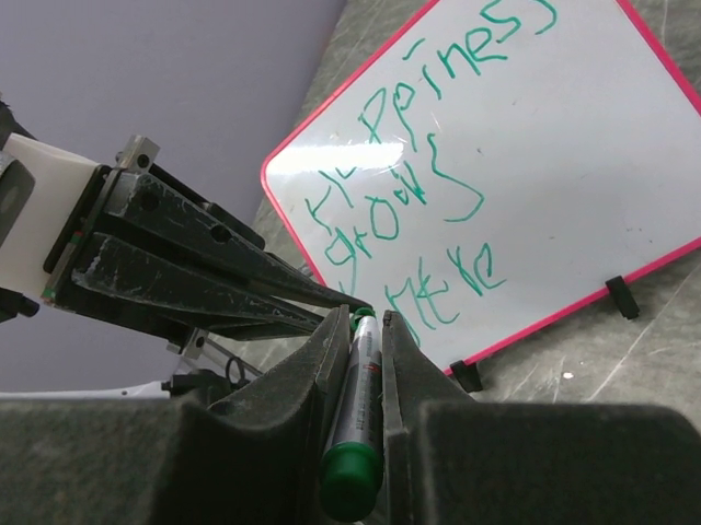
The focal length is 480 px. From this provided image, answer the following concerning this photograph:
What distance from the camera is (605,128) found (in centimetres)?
33.8

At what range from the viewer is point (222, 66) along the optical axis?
0.796 metres

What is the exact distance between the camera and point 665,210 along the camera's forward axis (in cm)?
32.7

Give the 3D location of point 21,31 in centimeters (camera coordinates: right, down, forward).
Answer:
(-41.5, -29.3, 62.6)

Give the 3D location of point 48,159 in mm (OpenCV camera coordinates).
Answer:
(-117, -40, 191)

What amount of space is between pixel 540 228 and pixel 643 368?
0.132m

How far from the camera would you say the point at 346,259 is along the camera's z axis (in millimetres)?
468

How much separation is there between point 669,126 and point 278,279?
295mm

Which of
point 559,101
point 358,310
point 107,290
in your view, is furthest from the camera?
point 559,101

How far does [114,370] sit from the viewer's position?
0.766 metres

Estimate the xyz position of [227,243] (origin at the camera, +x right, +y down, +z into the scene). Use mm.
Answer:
(-55, -9, 217)

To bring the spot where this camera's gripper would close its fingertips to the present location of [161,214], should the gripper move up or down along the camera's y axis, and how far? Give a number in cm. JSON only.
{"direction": "up", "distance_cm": 3.8}

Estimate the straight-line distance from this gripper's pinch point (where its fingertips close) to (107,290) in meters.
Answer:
0.109

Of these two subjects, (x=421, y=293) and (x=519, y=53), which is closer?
(x=519, y=53)

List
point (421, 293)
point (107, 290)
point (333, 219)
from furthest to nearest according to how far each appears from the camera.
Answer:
point (333, 219), point (421, 293), point (107, 290)

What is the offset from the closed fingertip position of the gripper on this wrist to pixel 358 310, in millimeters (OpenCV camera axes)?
(-1, 4, 75)

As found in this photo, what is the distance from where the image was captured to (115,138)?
712 millimetres

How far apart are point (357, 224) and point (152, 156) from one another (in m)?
0.257

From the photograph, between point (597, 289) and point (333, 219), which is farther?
point (333, 219)

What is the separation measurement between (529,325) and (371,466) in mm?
347

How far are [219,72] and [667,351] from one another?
746mm

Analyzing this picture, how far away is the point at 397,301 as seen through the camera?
0.448 m

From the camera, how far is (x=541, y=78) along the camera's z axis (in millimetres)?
354

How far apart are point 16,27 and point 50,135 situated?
0.132 m

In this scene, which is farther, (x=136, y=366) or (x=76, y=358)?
(x=136, y=366)

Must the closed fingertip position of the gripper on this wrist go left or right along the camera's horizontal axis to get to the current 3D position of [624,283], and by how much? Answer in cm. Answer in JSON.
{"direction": "right", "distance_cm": 20.1}

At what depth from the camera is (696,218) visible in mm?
318
